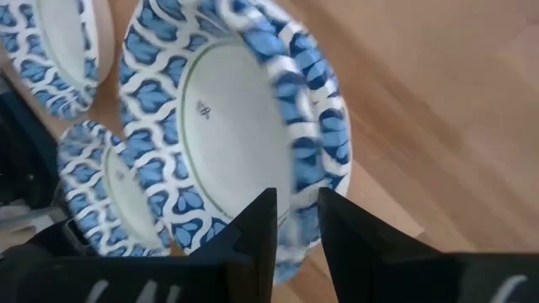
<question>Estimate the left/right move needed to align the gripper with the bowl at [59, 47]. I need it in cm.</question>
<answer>25.3 left</answer>
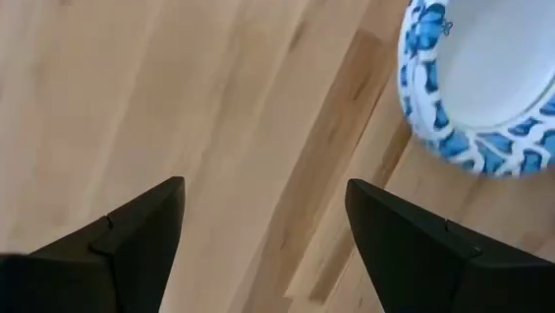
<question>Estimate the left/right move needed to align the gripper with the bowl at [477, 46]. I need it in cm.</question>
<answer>17.8 right</answer>
